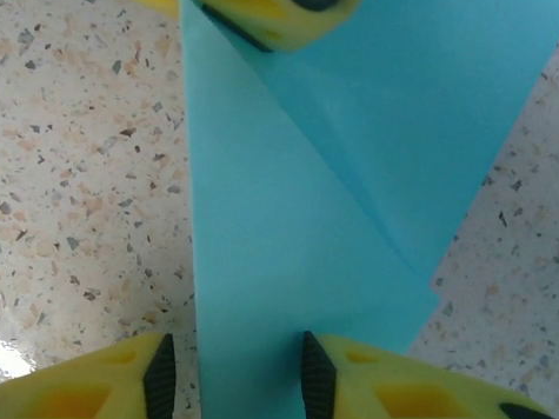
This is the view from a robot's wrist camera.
fingertip-to-paper at (325,205) distance: 4 cm.
